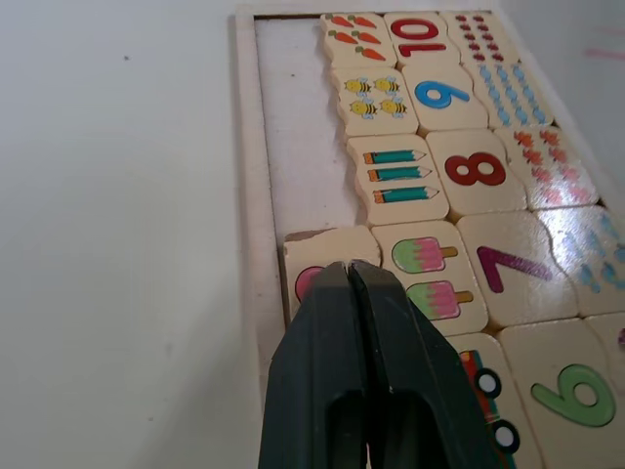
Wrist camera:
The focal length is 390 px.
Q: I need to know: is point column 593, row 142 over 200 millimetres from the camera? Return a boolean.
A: False
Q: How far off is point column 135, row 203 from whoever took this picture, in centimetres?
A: 12.0 centimetres from the camera.
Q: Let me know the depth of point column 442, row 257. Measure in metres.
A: About 0.115 metres.
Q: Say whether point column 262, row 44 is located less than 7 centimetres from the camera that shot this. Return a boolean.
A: False
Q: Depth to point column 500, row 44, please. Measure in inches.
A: Close to 6.7 inches.
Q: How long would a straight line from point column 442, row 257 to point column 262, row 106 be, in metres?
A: Around 0.084 metres.
